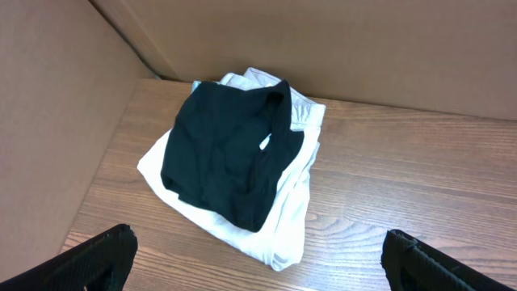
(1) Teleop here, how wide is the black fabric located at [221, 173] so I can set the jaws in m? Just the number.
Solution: 0.211
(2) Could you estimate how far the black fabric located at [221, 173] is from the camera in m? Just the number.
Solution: 0.413
